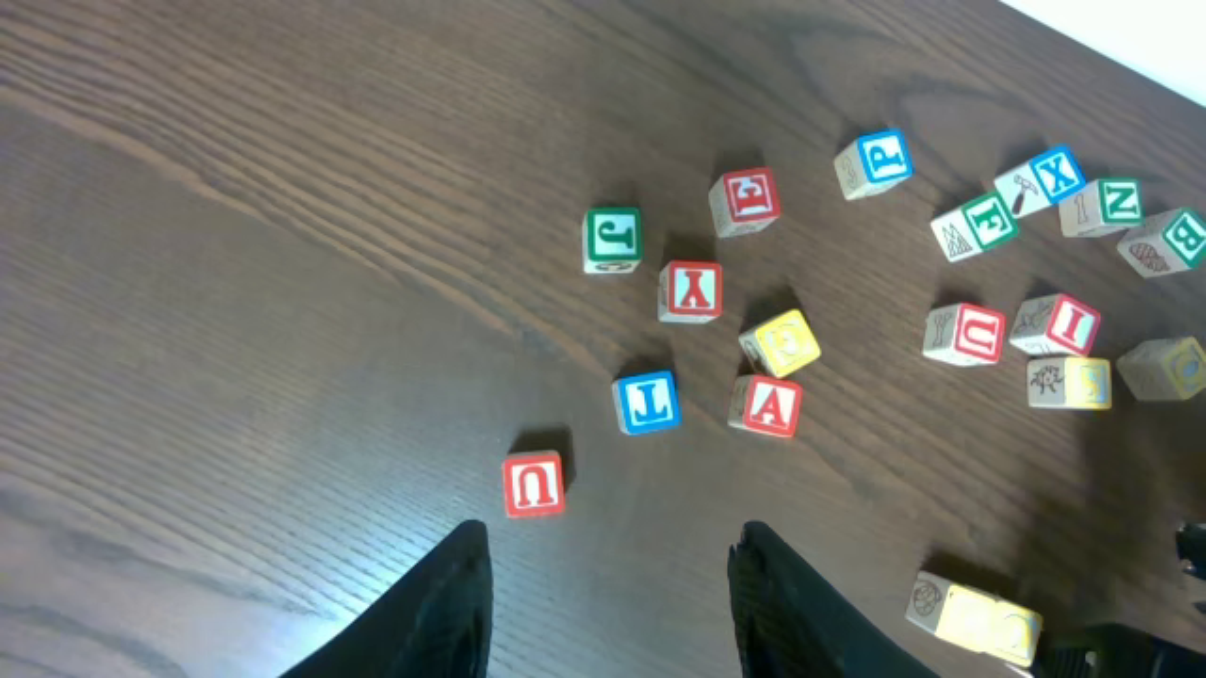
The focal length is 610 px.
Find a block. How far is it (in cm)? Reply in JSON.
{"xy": [692, 279], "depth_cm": 34.2}
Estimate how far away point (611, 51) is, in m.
0.383
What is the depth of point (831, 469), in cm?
37.1
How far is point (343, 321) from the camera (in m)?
0.349
